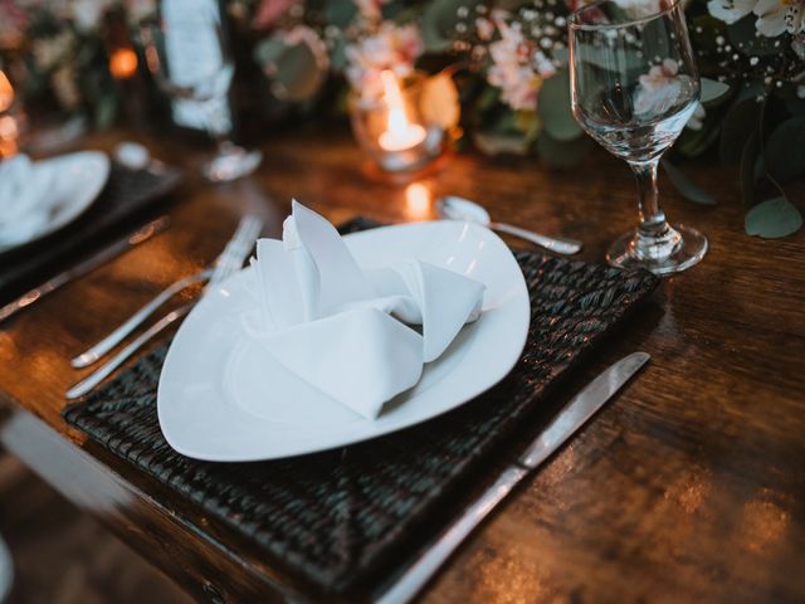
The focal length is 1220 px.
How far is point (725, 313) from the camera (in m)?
0.744
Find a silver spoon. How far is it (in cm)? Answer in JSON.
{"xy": [484, 219], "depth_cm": 92.8}
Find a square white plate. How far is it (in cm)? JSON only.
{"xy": [301, 415], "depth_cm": 69.3}
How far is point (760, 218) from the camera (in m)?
0.811
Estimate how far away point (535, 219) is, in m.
0.919
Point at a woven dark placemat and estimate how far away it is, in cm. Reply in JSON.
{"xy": [381, 472], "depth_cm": 67.1}
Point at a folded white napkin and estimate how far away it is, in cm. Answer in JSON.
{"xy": [352, 313], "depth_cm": 69.6}
